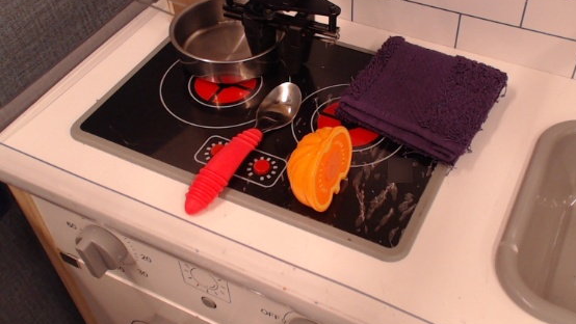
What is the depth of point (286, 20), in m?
0.510
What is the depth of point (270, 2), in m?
0.496
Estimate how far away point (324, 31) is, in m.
0.500
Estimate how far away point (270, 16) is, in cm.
51.5
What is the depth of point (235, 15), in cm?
52.7
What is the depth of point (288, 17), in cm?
51.4
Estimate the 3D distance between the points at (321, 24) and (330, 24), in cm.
1.2
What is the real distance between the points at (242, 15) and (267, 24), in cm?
2.3
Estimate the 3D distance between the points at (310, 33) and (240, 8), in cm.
6.5
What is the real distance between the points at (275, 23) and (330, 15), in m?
0.053
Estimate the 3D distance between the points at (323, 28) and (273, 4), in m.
0.043
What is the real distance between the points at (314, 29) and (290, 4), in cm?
2.7
